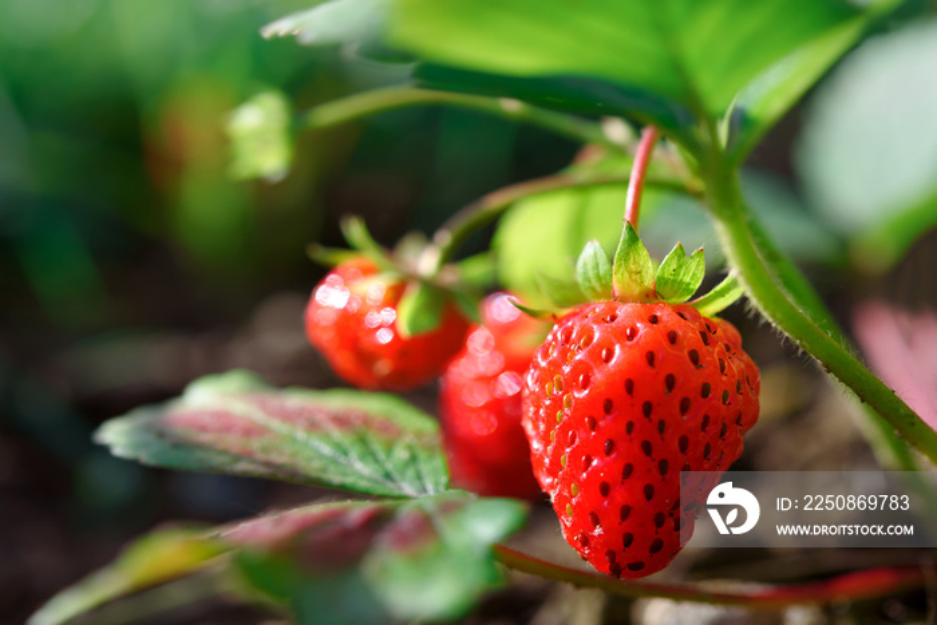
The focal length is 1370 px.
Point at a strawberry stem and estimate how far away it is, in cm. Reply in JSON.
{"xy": [751, 601], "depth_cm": 18.7}
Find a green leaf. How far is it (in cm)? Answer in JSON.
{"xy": [288, 435], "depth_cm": 18.2}
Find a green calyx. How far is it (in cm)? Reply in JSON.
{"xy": [637, 280], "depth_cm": 15.9}
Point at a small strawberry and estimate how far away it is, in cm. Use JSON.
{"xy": [636, 406], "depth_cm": 14.9}
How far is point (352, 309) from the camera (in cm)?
21.8
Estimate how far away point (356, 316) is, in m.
0.217
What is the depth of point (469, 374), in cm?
23.8
